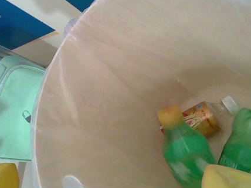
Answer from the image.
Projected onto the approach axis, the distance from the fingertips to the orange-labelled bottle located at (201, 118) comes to 9.9 in.
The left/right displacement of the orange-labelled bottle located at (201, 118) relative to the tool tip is 5.9 in to the right.
